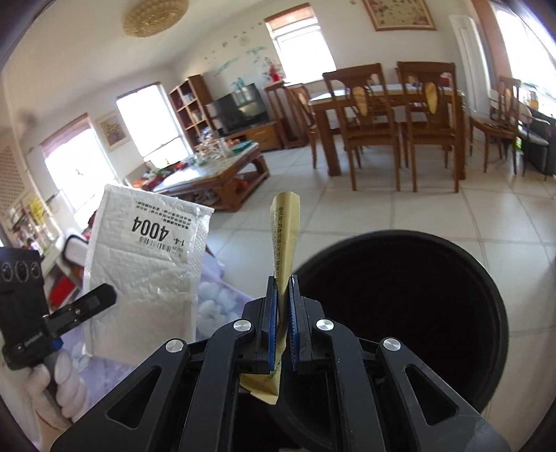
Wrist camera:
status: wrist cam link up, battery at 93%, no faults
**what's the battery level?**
The battery is at 93%.

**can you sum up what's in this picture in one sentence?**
A tilted view of a bright tiled living and dining room with wooden chairs and tables, with a black gripper, a large round black surface and a white sheet with handwriting on it up front.

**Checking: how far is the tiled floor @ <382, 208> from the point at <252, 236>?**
1.02 meters

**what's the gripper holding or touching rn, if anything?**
a thin tan strip, apparently between the jaws

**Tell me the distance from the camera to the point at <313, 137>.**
2.06 meters

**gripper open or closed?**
The jaws look nearly closed, with just a narrow gap between them.

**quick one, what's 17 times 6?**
17 times 6 is 102.

